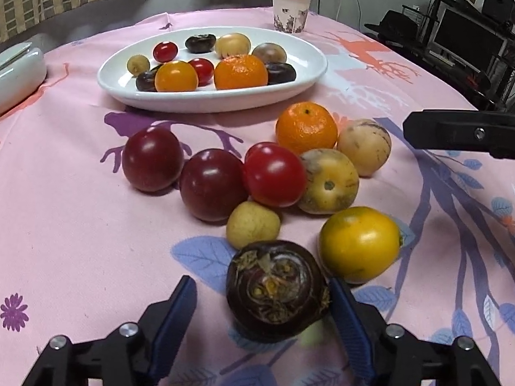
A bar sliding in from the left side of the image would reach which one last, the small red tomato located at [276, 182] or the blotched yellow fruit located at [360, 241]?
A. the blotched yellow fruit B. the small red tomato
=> A
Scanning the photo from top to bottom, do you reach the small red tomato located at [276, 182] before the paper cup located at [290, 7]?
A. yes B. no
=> B
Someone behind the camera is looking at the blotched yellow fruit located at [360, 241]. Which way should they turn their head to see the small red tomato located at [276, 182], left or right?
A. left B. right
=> A
